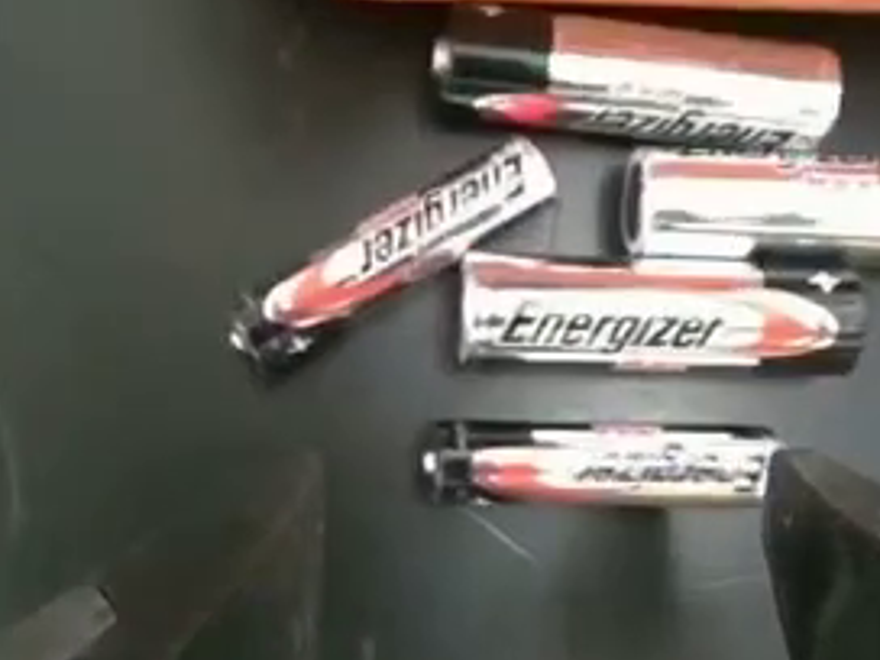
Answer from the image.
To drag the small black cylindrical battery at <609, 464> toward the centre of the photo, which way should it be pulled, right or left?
left
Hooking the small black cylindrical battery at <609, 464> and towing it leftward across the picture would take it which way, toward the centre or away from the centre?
toward the centre
